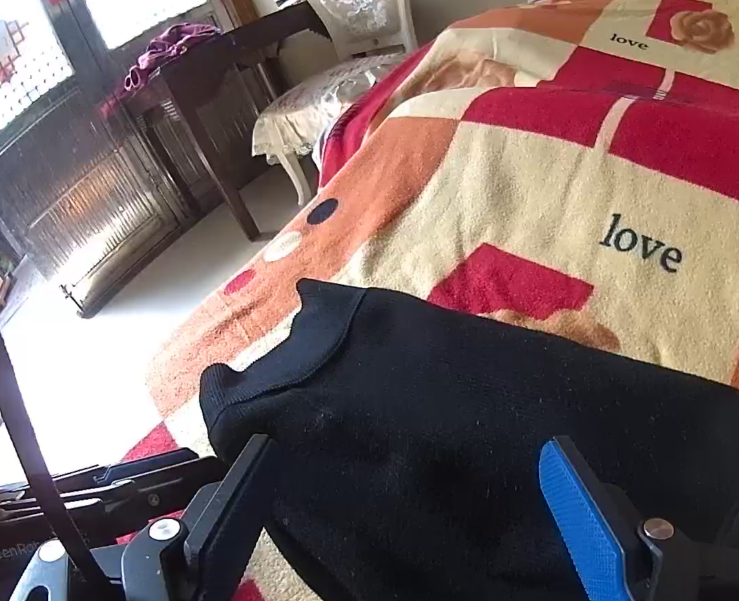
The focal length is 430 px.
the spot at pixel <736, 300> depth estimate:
16.4 centimeters
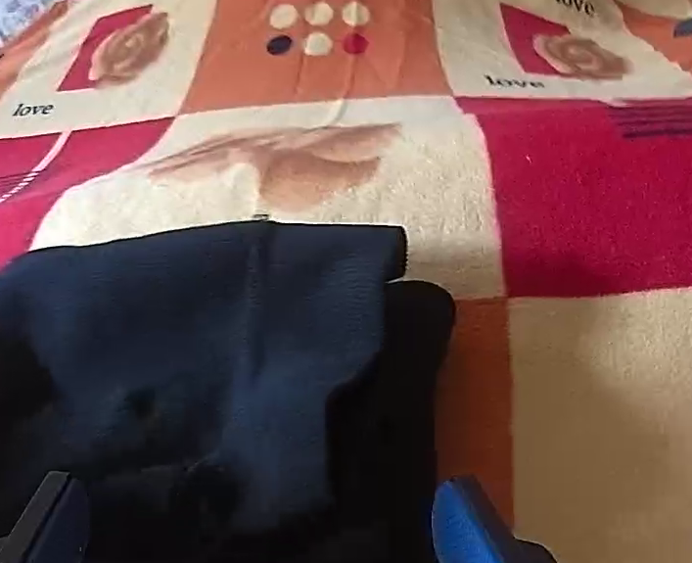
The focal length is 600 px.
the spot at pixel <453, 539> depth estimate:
10.7 centimeters
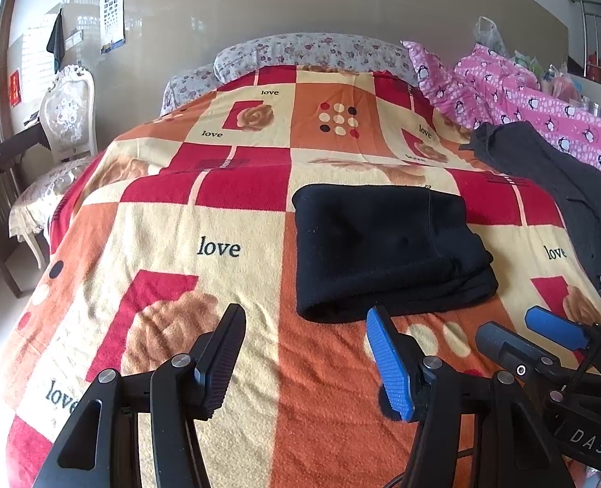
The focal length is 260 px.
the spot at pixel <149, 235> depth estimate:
31.1 centimeters
